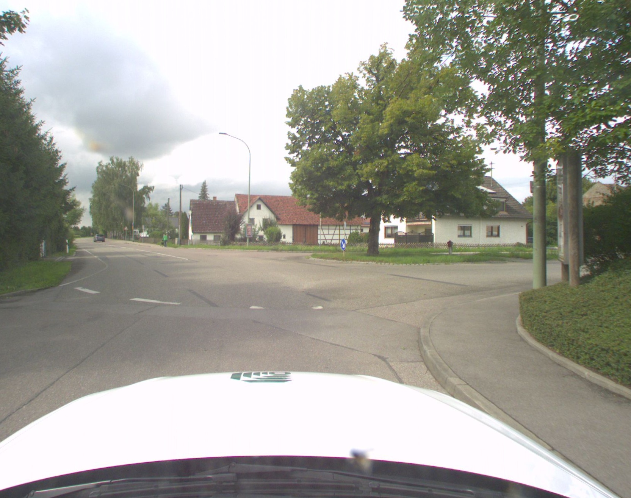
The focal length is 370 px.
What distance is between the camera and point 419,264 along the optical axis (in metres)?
17.5

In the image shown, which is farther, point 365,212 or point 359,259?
point 365,212

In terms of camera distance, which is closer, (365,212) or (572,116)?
(572,116)

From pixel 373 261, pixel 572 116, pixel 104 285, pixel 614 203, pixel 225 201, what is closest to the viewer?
pixel 572 116

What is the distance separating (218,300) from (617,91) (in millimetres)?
6985

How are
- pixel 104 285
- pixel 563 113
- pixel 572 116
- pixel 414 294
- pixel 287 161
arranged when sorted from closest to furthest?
1. pixel 572 116
2. pixel 563 113
3. pixel 414 294
4. pixel 104 285
5. pixel 287 161

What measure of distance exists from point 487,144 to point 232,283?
24.4ft

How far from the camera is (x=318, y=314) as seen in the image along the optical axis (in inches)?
272

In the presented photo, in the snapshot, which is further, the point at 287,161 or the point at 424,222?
the point at 424,222

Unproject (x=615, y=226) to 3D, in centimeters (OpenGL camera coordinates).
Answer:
(399, 32, -574)

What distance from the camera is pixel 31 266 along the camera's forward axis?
1569 centimetres

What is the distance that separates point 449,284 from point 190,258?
1552cm

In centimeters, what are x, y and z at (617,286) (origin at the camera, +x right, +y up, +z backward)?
(310, -37, -445)

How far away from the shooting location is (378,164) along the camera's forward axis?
1814 cm

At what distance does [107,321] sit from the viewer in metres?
6.02

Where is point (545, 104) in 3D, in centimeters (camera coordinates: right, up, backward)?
(234, 150, -422)

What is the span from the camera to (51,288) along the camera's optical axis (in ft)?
31.5

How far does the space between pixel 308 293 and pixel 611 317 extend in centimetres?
590

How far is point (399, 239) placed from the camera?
136ft

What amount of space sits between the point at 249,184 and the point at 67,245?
16135 millimetres

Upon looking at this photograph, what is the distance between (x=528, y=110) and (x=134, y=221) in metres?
80.0

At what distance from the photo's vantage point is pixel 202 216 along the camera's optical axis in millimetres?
54424

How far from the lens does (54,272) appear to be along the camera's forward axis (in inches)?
516
